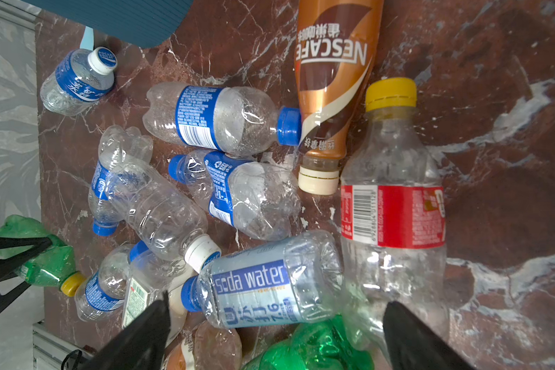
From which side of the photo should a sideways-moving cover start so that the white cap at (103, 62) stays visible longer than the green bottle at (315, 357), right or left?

right

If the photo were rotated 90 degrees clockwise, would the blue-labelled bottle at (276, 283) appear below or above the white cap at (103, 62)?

below

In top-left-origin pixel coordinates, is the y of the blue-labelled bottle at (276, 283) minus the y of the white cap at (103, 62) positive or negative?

positive

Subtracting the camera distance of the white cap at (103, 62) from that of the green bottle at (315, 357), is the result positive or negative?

negative

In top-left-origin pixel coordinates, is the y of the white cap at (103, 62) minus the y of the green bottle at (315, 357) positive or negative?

negative

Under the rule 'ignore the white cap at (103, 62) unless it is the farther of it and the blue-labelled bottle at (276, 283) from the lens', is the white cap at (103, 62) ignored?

no

